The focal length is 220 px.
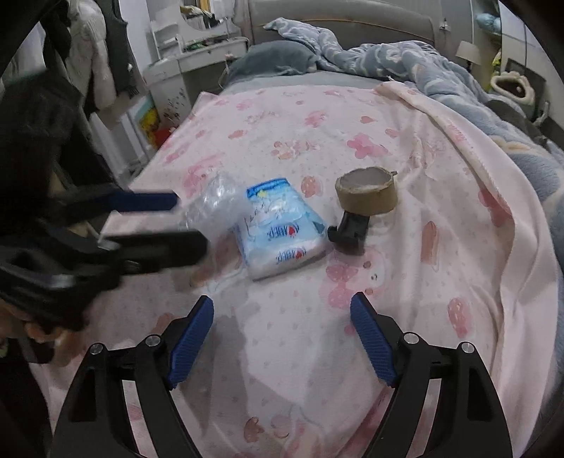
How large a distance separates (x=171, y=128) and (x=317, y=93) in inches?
55.97

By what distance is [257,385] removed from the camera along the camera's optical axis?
0.306 feet

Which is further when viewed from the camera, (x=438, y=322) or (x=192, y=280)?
(x=192, y=280)

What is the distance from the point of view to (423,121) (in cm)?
18.6

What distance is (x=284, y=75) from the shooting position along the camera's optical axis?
65.7 cm

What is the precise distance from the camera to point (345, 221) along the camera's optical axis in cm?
15.2

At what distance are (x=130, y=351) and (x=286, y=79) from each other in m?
0.796

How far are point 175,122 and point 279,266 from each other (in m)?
1.740

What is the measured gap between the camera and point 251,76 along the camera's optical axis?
69.9cm

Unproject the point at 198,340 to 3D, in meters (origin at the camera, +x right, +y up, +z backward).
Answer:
(-0.038, -0.047, -0.086)

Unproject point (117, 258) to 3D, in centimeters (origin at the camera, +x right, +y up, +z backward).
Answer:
(-6.4, -0.8, -6.6)

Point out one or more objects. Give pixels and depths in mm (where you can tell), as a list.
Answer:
- white dressing table (197, 59)
- packet (282, 232): 139 mm
- tape roll (366, 196): 135 mm

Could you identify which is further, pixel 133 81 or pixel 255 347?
pixel 133 81

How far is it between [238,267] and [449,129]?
24.1 cm

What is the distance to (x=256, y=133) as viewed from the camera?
281 millimetres

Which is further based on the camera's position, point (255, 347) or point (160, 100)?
point (160, 100)

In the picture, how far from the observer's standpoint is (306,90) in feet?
1.403

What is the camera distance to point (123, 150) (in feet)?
3.516
